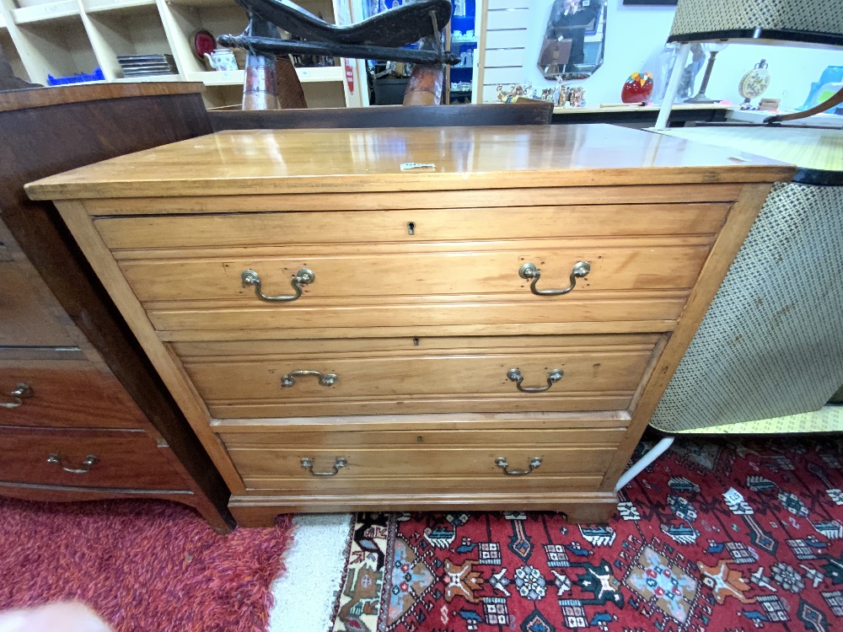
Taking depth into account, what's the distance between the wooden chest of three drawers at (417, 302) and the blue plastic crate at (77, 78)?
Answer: About 222.2 cm.
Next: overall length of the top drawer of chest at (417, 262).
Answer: Probably 80.4 cm.
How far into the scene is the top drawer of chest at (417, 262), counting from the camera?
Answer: Roughly 57.7 cm.
